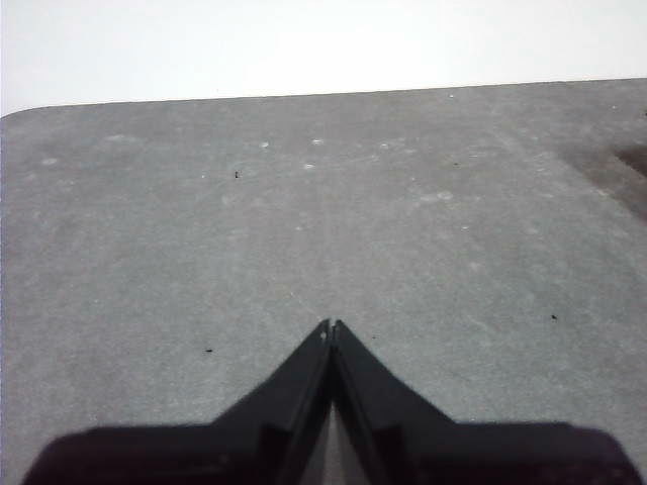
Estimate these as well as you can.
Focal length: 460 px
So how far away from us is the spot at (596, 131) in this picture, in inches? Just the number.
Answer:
22.2
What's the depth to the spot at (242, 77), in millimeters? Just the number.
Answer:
686
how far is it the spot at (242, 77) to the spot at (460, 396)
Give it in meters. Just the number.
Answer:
0.585
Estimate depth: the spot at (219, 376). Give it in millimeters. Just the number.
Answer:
260
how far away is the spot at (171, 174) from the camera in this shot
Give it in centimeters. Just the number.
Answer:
48.2
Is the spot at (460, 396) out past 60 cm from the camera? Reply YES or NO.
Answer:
NO
